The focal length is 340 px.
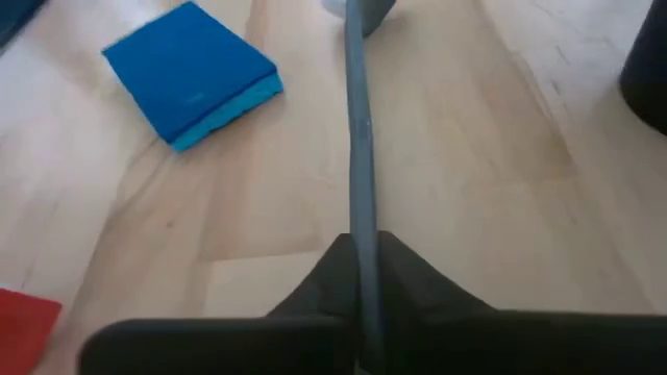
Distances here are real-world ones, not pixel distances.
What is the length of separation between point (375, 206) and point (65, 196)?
0.468ft

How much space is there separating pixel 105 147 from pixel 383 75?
0.472ft

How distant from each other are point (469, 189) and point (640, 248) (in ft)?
0.170

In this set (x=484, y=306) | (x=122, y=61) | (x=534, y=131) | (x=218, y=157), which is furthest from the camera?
(x=122, y=61)

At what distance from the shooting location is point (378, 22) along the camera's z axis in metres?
0.189

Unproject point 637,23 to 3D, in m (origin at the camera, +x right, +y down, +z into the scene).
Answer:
(0.144, -0.078, 0.158)

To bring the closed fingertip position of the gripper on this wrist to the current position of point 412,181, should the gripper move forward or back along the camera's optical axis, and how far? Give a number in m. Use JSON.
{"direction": "forward", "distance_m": 0.020}

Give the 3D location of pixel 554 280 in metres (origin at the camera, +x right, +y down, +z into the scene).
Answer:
(0.067, 0.027, 0.101)

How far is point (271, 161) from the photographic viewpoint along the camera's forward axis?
146 mm

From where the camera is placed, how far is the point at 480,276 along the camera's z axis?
10.5 centimetres

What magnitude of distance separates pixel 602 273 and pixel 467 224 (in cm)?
4.0

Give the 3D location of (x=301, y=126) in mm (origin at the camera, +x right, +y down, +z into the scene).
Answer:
(-13, -29, 155)

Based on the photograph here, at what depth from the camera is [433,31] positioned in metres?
0.180

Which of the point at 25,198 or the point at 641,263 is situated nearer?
the point at 641,263

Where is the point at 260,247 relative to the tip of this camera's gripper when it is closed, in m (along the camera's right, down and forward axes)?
(-0.036, 0.003, 0.014)

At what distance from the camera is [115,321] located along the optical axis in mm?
117

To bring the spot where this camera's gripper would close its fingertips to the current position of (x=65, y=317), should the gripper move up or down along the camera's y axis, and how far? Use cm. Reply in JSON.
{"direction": "down", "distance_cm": 2.7}

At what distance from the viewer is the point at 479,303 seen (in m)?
0.062

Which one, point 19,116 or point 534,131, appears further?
point 19,116

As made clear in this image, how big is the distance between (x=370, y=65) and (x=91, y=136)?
0.151 metres

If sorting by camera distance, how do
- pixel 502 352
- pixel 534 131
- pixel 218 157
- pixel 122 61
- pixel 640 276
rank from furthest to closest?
pixel 122 61, pixel 218 157, pixel 534 131, pixel 640 276, pixel 502 352

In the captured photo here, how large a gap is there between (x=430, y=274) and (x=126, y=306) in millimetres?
106

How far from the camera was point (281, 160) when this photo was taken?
0.476ft

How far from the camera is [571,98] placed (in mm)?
139

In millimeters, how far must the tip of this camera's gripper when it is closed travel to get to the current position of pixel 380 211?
19

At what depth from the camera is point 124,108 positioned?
0.186 metres

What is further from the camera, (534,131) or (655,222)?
(534,131)
